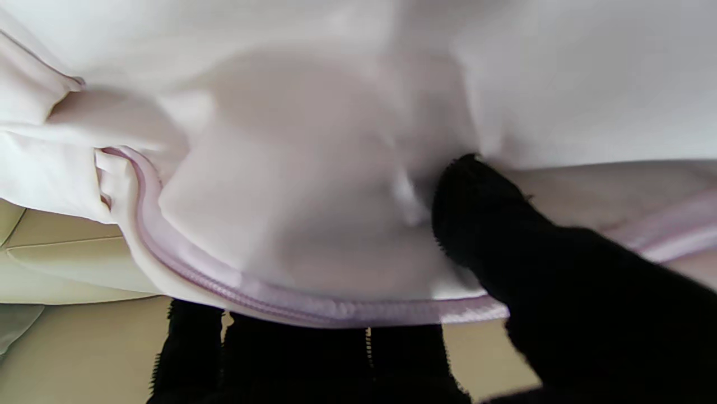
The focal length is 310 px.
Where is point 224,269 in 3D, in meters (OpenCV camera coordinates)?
(-0.039, 0.022, 0.097)

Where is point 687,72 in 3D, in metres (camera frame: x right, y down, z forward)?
(0.101, -0.038, 0.088)

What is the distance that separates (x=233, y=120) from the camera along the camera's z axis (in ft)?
0.305

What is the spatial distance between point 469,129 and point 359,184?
39 mm

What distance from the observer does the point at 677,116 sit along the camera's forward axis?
0.318 feet

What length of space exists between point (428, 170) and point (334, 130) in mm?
33

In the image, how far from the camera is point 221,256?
0.319 feet

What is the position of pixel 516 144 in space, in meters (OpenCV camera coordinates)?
(0.057, -0.019, 0.102)

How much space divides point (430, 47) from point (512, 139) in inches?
1.65

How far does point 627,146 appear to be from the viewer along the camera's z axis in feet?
0.335

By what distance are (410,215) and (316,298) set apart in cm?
4.1

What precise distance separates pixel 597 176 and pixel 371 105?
8.5 cm

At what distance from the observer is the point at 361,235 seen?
0.101 meters

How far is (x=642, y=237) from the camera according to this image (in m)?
0.103

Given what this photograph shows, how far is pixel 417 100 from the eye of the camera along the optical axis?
0.093 m

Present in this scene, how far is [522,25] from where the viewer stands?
0.270 ft

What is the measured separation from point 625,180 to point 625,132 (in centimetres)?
1.8

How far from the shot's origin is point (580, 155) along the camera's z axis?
105 millimetres
